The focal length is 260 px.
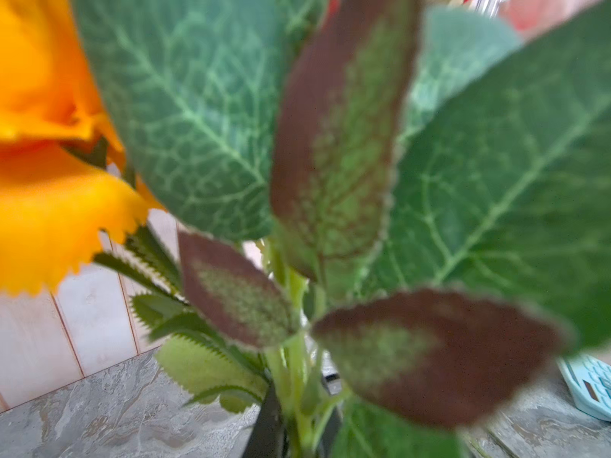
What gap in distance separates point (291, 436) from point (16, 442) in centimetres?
39.2

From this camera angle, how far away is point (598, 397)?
37.8 centimetres

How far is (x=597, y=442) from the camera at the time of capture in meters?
0.344

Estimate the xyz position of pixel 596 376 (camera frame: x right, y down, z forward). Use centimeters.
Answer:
(45.5, 21.6, 41.0)

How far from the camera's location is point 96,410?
11.63 inches

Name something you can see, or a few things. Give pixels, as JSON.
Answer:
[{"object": "orange bloom", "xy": [17, 158]}]

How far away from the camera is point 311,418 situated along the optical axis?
7.2 cm

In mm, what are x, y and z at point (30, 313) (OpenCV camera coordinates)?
(-302, 87, 269)

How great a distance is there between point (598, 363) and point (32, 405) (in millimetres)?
824

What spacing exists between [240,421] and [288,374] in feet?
0.981

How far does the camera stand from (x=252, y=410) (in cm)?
31.7

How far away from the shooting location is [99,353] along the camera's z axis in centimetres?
32.7

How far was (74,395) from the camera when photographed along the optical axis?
0.305 metres

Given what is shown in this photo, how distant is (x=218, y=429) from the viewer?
0.297 m

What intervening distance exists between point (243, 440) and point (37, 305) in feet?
0.885
